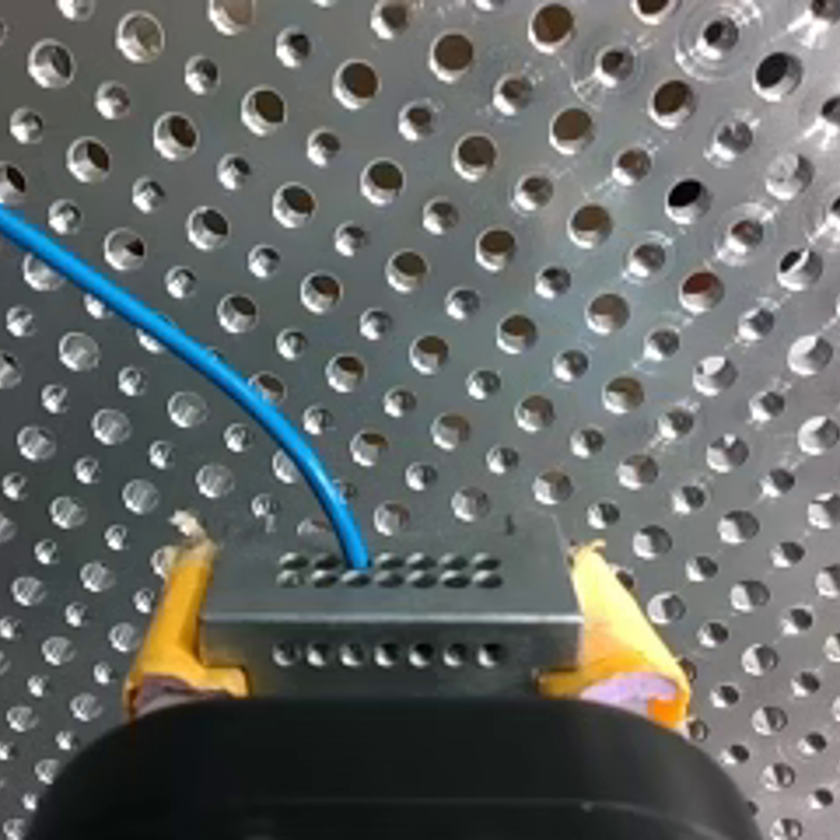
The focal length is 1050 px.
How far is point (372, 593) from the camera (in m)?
0.110
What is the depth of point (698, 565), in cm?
26.3
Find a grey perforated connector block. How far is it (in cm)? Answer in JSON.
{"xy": [453, 621], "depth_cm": 10.7}
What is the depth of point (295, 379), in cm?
24.7
